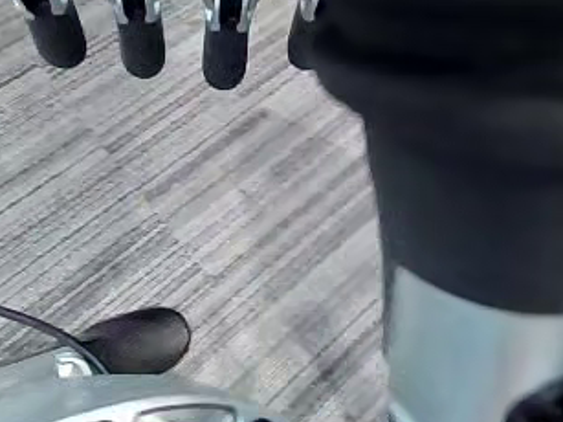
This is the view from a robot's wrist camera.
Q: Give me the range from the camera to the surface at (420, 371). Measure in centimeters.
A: about 8.1 centimeters
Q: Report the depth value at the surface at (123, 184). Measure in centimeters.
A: about 55.6 centimeters
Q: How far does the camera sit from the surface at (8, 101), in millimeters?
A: about 537 millimeters
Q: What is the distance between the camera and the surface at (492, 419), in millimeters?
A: about 78 millimeters
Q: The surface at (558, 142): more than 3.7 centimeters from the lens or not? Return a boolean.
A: true
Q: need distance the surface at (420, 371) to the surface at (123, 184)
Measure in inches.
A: about 20.1 inches
